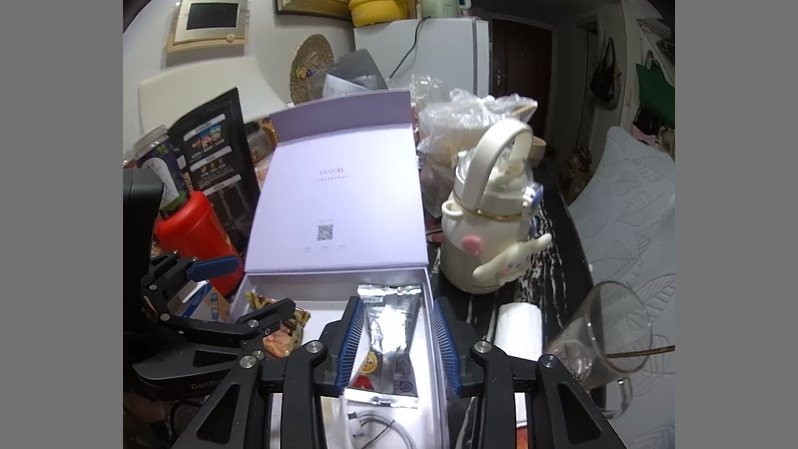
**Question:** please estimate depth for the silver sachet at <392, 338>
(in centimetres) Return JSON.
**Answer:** {"estimate_cm": 19.1}

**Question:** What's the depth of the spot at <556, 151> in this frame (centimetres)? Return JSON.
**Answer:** {"estimate_cm": 259.7}

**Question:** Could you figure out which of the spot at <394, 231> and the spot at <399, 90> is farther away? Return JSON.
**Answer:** {"estimate": "spot at <399, 90>"}

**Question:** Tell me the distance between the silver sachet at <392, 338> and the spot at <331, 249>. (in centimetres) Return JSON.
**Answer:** {"estimate_cm": 11.5}

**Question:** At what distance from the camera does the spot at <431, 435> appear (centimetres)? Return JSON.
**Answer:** {"estimate_cm": 13.9}

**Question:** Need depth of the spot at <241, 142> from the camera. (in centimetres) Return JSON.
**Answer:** {"estimate_cm": 27.1}

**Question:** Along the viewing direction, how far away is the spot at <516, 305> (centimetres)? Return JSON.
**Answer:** {"estimate_cm": 21.5}

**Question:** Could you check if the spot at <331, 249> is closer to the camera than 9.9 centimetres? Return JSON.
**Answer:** {"estimate": false}

